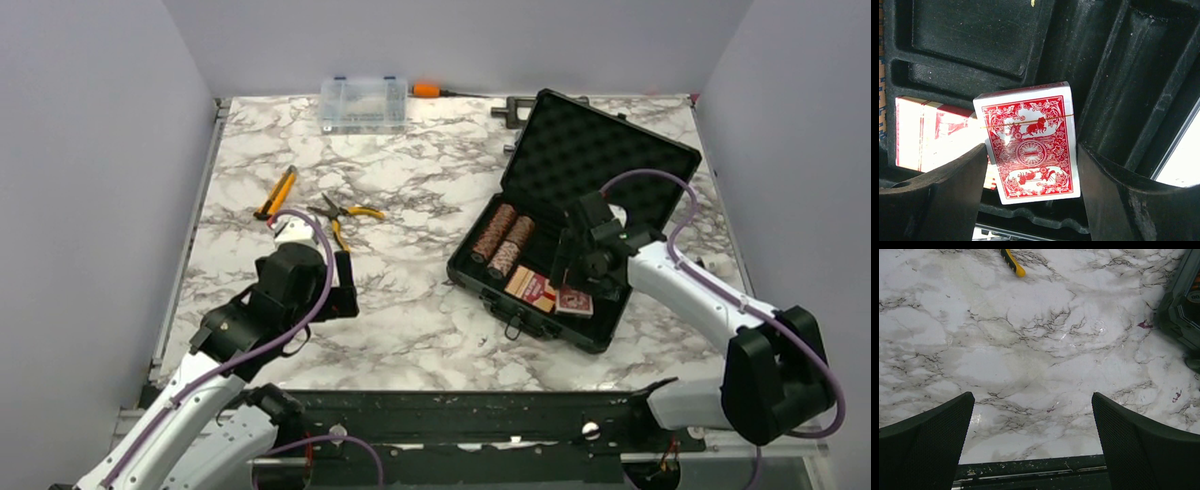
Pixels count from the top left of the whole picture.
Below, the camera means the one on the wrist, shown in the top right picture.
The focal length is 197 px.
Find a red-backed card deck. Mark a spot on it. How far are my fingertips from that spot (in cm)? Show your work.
Where the fingertips would meet: at (1033, 147), depth ≈ 14.9 cm
Red-backed card deck: at (1029, 135), depth ≈ 13.7 cm
Ahead = object depth − fingertip depth = 13.7 − 14.9 = -1.2 cm
Right of the fingertips ≈ -0.2 cm
Down from the fingertips ≈ -1.0 cm
Distance = √(ahead² + right² + down²) = √((-1.2)² + (-0.2)² + (-1.0)²) = 1.6 cm
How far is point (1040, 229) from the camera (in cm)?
17.5
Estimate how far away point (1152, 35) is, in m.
0.14
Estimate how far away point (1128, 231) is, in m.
0.07
